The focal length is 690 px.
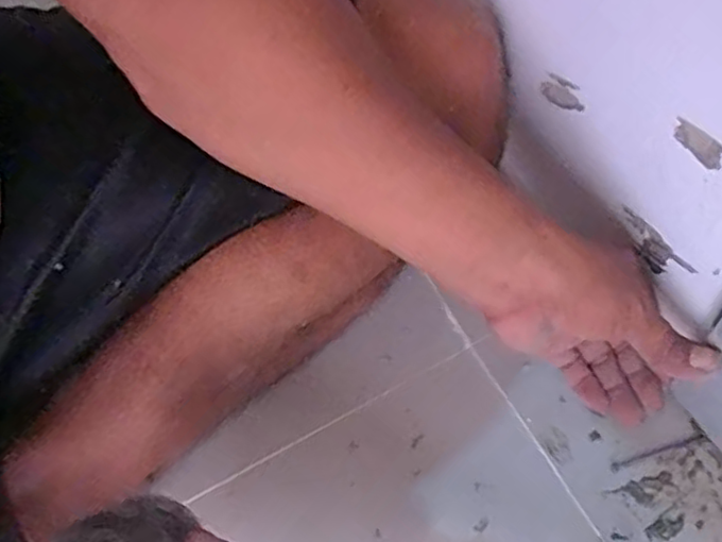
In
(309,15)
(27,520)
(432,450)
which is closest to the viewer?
(309,15)

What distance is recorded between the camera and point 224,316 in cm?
40.6

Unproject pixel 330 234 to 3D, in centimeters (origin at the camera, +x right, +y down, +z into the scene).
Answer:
(-1.5, -1.9, 40.4)

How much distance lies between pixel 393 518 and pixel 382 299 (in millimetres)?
154

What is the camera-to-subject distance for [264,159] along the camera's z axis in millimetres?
371

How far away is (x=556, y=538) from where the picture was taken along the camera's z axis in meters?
0.405

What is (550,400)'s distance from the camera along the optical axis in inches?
17.74

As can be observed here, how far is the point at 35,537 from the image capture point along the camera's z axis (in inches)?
15.35

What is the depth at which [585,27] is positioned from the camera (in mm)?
397

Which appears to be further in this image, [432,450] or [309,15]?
[432,450]

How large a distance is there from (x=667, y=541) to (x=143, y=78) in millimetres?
396

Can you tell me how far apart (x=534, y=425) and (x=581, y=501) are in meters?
0.058

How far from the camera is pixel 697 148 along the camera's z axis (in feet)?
1.135

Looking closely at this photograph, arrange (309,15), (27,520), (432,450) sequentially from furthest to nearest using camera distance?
(432,450), (27,520), (309,15)

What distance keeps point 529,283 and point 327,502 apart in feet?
0.626

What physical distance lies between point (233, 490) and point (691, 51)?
1.165ft

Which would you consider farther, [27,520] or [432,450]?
[432,450]

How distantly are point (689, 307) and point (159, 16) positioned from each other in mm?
330

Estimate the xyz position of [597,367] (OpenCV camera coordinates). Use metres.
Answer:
(0.160, 0.065, 0.444)

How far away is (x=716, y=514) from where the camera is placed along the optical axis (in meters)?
0.398

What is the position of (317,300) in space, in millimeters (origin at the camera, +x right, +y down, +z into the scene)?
(-24, 19, 422)

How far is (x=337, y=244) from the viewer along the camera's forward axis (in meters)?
0.407
